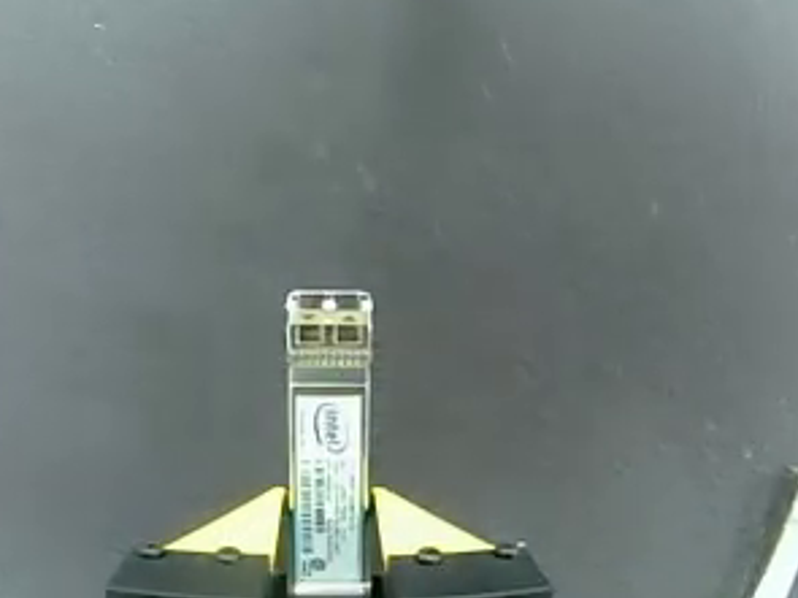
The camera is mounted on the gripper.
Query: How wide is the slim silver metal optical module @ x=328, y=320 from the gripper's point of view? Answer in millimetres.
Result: 14 mm
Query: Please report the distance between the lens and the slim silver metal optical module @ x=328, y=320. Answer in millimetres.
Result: 98 mm
